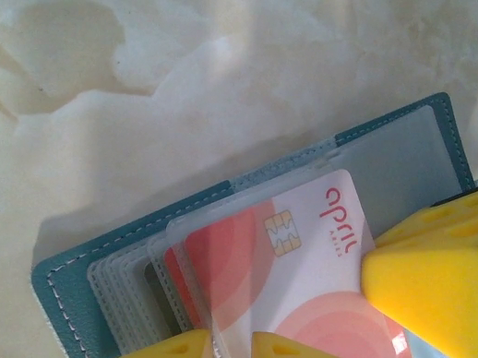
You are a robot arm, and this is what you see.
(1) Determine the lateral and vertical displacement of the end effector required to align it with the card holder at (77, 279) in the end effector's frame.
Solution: Left: 3.7 cm / up: 2.0 cm.
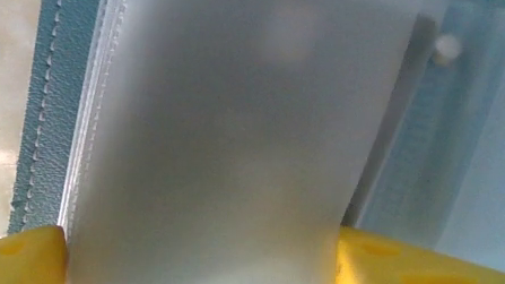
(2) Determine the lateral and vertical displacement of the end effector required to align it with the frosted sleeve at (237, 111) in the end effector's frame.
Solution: Right: 0.8 cm / up: 3.1 cm.
